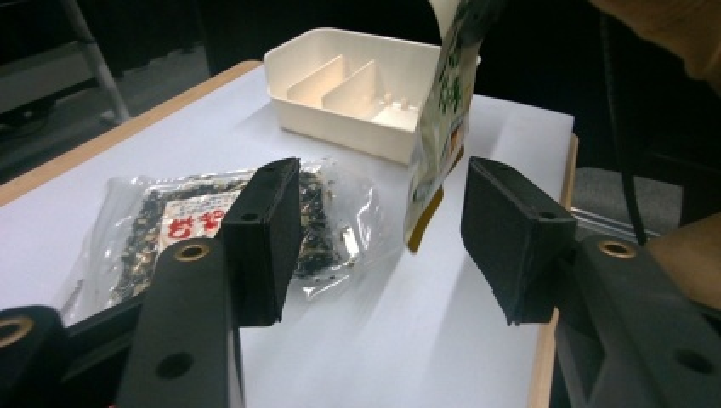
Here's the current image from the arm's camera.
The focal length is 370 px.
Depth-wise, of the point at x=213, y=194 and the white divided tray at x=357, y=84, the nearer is the point at x=213, y=194.
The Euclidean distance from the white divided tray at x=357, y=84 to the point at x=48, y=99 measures 2060 mm.
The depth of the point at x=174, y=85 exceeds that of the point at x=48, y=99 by 301 mm.
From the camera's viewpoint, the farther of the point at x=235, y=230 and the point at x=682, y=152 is the point at x=682, y=152.
